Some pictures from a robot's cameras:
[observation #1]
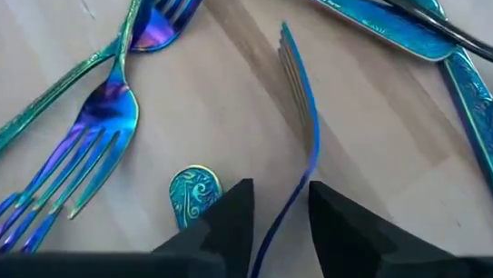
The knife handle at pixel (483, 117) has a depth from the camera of 11.2cm.
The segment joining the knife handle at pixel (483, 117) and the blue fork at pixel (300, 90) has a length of 7.2cm.
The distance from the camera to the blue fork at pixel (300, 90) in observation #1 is 11.8cm.
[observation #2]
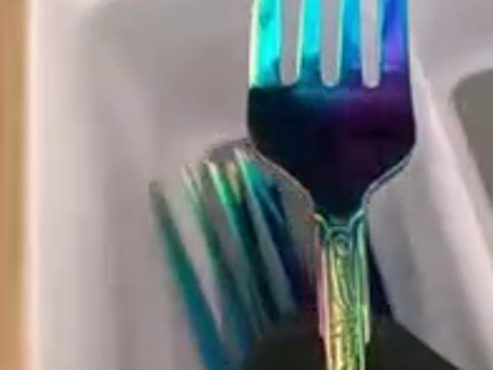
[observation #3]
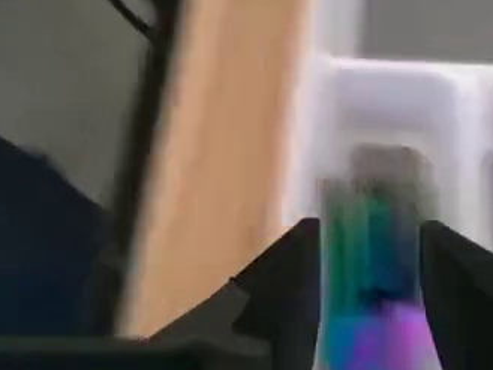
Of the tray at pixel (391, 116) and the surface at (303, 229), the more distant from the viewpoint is the tray at pixel (391, 116).
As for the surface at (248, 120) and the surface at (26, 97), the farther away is the surface at (26, 97).
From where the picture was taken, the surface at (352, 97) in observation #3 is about 18.3cm away.
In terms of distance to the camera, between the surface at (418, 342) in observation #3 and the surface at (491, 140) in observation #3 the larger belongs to the surface at (491, 140) in observation #3.
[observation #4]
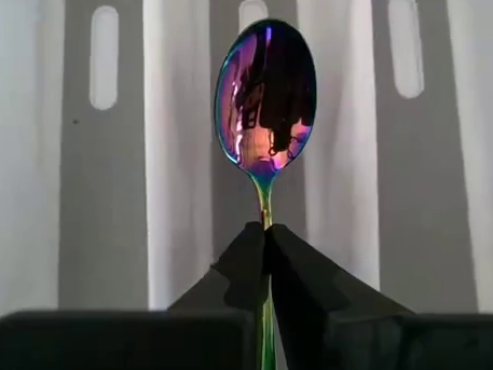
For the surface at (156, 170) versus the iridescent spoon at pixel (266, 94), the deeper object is the surface at (156, 170).
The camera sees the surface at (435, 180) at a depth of 12.5cm.
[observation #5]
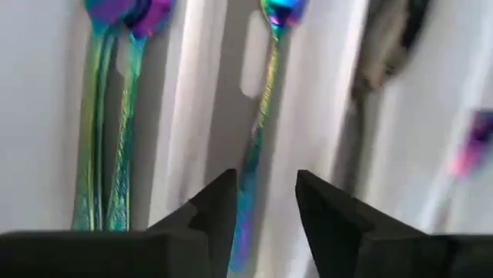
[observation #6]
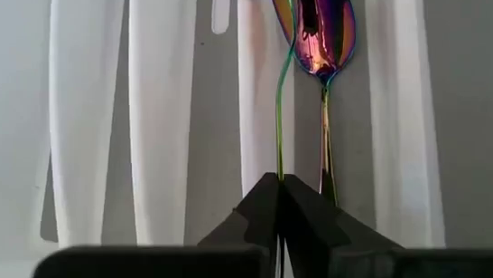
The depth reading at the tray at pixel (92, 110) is 18.4cm.
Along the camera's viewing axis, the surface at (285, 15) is 13.0cm out.
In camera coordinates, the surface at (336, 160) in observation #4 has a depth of 12.3cm.
